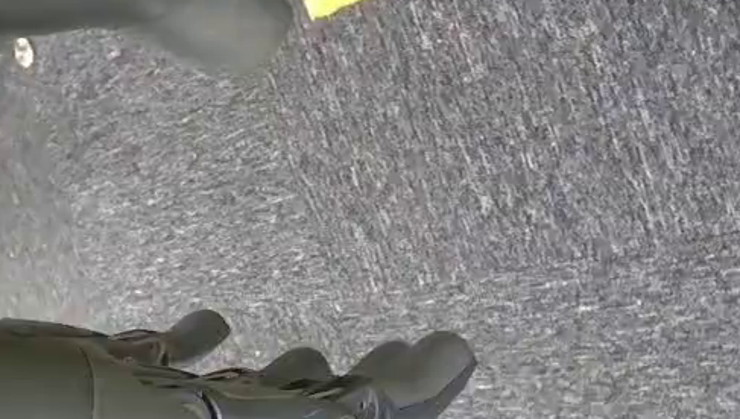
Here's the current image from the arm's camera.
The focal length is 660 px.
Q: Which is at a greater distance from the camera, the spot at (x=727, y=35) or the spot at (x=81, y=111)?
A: spot at (x=81, y=111)
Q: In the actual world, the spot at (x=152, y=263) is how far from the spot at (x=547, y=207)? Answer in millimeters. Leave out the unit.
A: 608
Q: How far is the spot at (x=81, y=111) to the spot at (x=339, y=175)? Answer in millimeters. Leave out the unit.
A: 467
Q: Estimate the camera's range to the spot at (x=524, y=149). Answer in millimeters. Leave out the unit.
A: 655
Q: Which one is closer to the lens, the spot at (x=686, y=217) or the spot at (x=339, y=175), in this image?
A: spot at (x=686, y=217)
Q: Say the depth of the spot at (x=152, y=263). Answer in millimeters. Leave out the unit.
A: 985
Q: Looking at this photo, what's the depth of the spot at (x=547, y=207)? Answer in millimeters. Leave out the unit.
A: 659
